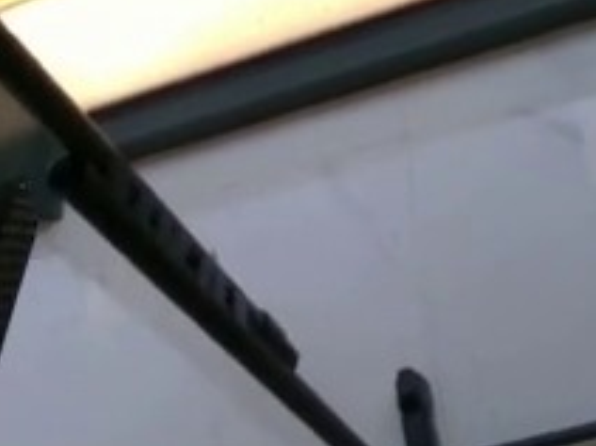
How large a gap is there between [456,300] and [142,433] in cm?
47.0

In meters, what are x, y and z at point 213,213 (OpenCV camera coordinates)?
(-0.131, -0.014, 1.427)

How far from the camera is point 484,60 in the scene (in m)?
1.375

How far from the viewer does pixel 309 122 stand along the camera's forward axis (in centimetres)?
144.2

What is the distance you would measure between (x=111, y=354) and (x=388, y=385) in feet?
1.415

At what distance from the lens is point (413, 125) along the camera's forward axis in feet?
4.488

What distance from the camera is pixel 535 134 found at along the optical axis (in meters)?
1.287

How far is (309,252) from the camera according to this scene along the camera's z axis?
1.332 m

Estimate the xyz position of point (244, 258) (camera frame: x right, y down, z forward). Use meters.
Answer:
(-0.080, 0.053, 1.364)

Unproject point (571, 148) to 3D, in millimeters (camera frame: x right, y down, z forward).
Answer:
(370, -101, 1253)

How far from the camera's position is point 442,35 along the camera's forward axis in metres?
1.398

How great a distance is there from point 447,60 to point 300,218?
12.88 inches

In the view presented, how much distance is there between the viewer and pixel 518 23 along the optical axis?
1.366 m

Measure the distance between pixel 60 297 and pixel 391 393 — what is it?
0.573 m

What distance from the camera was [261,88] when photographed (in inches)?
58.45

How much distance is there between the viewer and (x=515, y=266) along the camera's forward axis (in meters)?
1.205
